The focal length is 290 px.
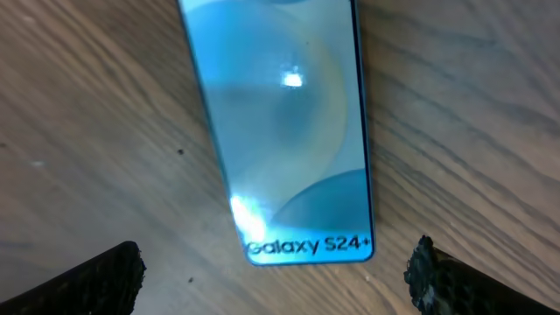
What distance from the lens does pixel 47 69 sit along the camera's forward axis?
0.152 metres

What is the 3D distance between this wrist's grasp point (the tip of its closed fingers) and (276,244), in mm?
67

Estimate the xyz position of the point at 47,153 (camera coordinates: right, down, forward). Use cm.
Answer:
(-14.2, -0.3, 17.2)

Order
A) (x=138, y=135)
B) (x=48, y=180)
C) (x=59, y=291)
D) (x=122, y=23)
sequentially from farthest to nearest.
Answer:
(x=48, y=180), (x=138, y=135), (x=122, y=23), (x=59, y=291)

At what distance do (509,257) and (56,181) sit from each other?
0.272 m

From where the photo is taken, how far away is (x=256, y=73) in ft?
0.411

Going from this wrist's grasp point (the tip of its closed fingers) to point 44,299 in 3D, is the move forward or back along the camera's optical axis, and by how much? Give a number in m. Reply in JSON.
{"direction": "back", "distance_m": 0.036}

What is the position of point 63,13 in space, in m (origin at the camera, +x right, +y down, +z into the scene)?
(-0.108, -0.072, 0.140)

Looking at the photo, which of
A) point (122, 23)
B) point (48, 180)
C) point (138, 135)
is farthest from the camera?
point (48, 180)

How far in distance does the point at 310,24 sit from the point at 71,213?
19.0cm

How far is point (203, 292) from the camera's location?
0.196m

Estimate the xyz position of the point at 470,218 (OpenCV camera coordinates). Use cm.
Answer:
(10.1, 3.2, 15.0)

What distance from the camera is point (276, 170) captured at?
142 mm

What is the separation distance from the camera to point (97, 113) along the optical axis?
15.7 cm

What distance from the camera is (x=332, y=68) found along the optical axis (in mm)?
121

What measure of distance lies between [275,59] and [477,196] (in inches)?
4.82

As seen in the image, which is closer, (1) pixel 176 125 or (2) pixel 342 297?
(1) pixel 176 125

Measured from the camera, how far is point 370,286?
6.88 inches

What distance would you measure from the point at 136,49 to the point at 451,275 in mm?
160

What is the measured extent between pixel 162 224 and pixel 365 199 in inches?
4.91

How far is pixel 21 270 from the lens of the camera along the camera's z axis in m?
0.214

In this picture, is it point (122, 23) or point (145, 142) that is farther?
point (145, 142)

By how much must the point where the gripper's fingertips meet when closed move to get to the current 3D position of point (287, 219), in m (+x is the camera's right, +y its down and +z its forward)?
(0.004, -0.001, 0.057)

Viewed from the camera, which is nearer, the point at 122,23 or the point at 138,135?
the point at 122,23

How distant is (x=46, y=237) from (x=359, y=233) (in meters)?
0.212

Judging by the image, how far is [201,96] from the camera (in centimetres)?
13.9

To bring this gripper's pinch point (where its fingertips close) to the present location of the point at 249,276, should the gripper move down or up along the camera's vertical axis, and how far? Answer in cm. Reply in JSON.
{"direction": "down", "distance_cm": 4.3}
